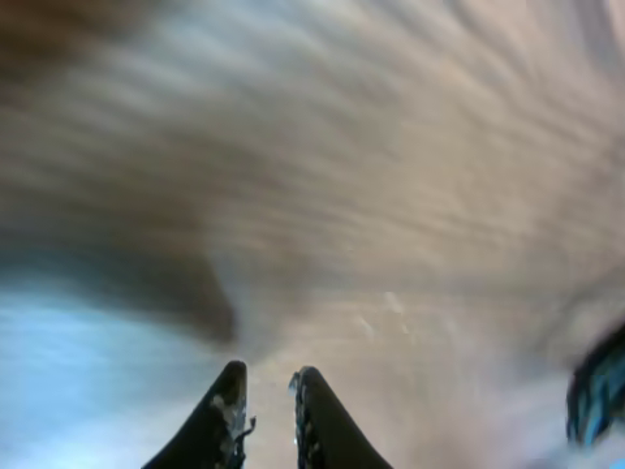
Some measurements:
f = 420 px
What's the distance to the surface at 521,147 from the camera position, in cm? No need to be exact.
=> 10 centimeters.
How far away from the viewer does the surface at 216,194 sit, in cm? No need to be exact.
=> 7 centimeters.
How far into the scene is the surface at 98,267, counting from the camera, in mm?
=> 69 millimeters.
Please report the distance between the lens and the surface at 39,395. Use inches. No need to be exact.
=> 3 inches.
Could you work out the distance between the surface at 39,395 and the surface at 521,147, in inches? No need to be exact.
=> 4 inches.
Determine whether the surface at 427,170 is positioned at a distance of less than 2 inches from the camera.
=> No.
